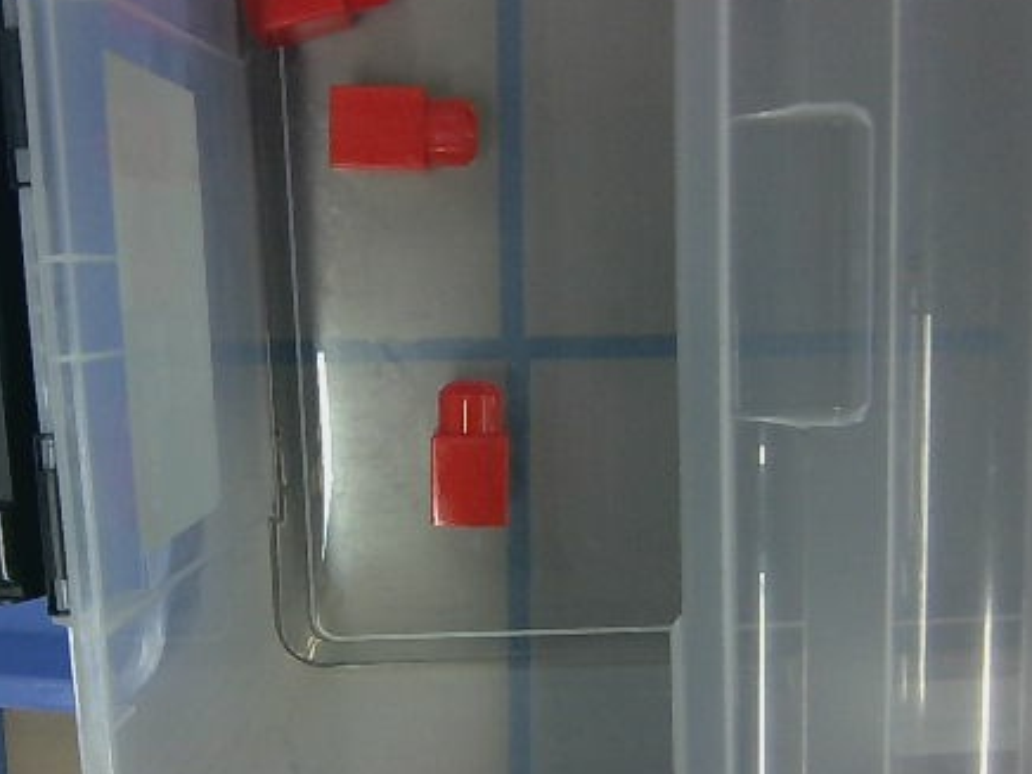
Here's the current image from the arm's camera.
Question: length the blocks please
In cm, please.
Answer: 5.8 centimetres.

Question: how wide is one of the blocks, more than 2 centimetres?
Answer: Yep.

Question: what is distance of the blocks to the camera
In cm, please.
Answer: 43.5 centimetres.

